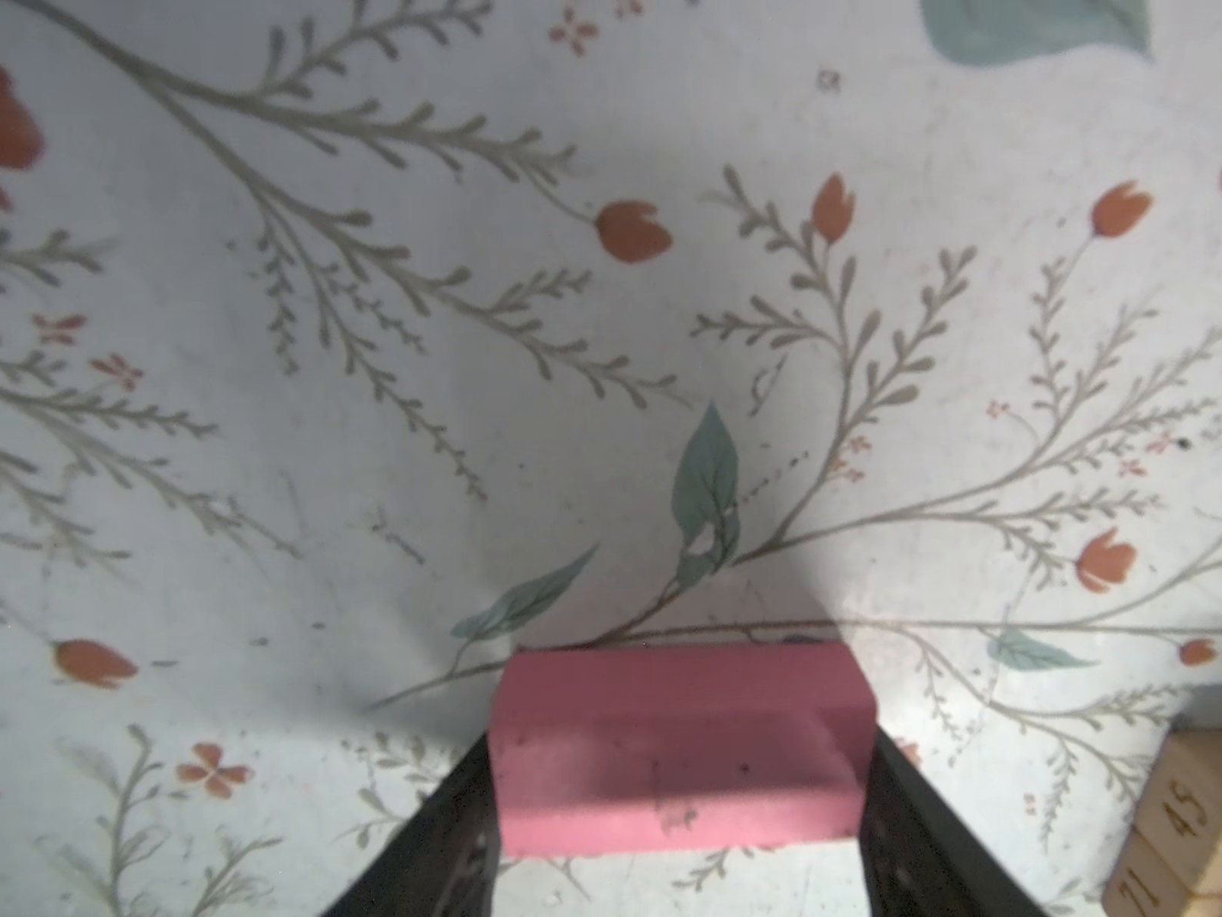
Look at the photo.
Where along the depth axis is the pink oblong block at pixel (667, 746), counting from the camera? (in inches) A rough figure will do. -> 3
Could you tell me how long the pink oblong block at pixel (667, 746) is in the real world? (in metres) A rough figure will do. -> 0.06
